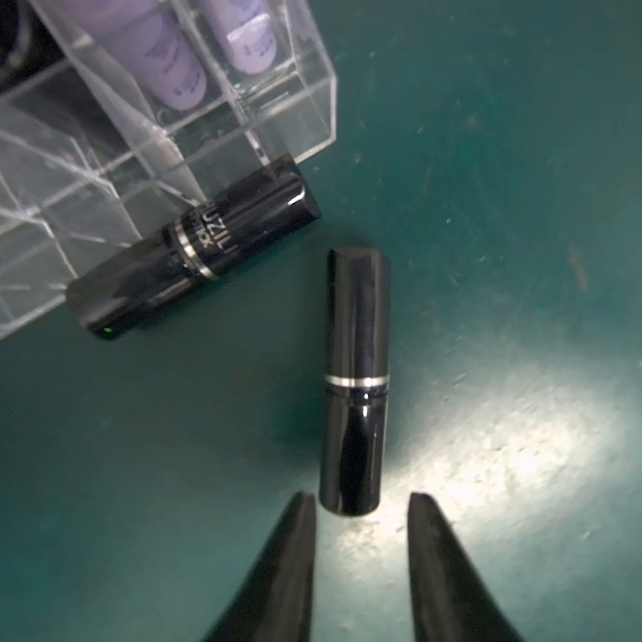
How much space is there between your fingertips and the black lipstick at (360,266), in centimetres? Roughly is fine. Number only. 6
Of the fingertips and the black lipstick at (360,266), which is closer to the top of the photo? the black lipstick at (360,266)
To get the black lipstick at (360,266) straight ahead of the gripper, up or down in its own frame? up
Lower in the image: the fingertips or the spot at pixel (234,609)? the spot at pixel (234,609)
